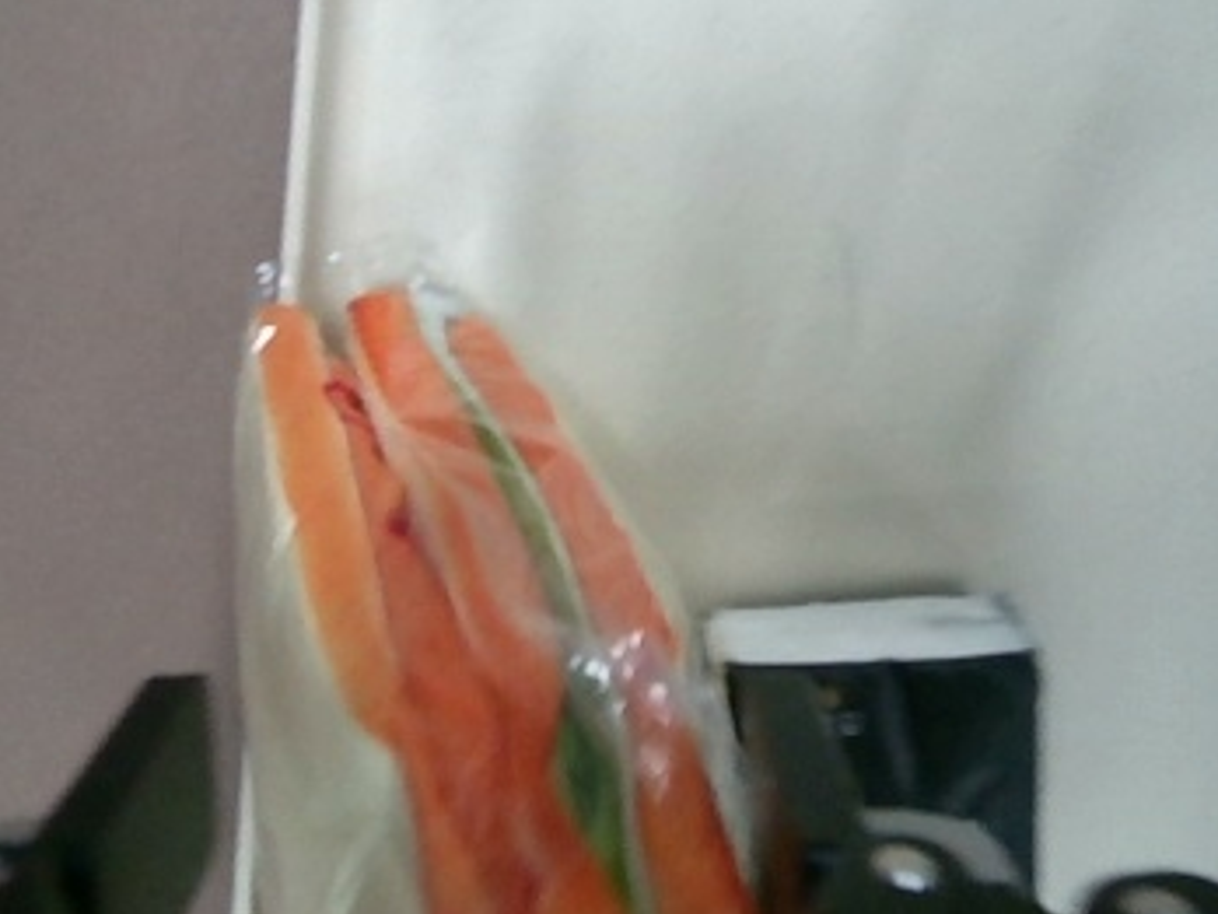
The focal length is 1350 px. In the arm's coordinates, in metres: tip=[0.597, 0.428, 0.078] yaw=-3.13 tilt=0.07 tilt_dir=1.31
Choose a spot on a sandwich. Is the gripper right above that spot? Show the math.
Sandwich: at (488, 712)
Going straight down, the gripper lands at: (487, 721)
Gap right in the image ≈ 0.001 m
Gap up in the image ≈ 0.002 m
Image right, in the arm's axes = (cos(yaw), sin(yaw)) = (cos(-3.13), sin(-3.13)) = (-1.000, -0.012)
Image up, in the arm's axes = (-sin(yaw), cos(yaw)) = (0.012, -1.000)
Move = gap right × image right + gap up × image up = 0.001 × (-1.000, -0.012) + 0.002 × (0.012, -1.000) = (-0.001, -0.002) m
Target = tip + move = (0.597, 0.428) + (-0.001, -0.002) = (0.596, 0.426) m
Distance to move = √((-0.001)² + (-0.002)²) = 0.002 m
Lined up (within 0.02 m)? 0.002 < 0.02, so yes
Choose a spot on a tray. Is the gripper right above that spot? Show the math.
Tray: at (1009, 183)
Going straight down, the gripper lands at: (487, 721)
Gap right in the image ≈ 0.083 m
Gap up in the image ≈ 0.048 m
Image right, in the arm's axes = (cos(yaw), sin(yaw)) = (cos(-3.13), sin(-3.13)) = (-1.000, -0.012)
Image up, in the arm's axes = (-sin(yaw), cos(yaw)) = (0.012, -1.000)
Move = gap right × image right + gap up × image up = 0.083 × (-1.000, -0.012) + 0.048 × (0.012, -1.000) = (-0.082, -0.049) m
Target = tip + move = (0.597, 0.428) + (-0.082, -0.049) = (0.515, 0.379) m
Distance to move = √((-0.082)² + (-0.049)²) = 0.096 m
Lined up (within 0.02 m)? 0.096 ≥ 0.02, so no
